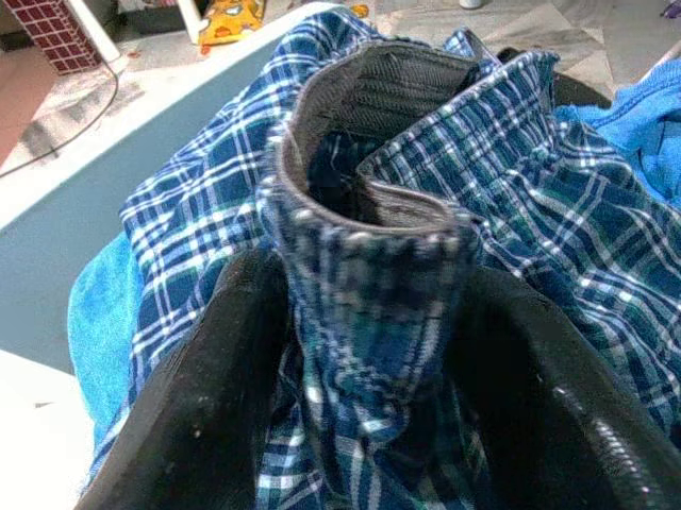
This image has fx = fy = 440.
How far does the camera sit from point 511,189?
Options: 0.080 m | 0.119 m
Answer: 0.119 m
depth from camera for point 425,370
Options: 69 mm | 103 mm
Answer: 69 mm
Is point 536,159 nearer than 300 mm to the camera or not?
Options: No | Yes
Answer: Yes
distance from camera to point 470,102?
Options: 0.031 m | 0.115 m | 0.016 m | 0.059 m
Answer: 0.115 m
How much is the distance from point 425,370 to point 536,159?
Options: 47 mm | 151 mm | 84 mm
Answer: 84 mm
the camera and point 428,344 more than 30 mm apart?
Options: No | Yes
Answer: Yes
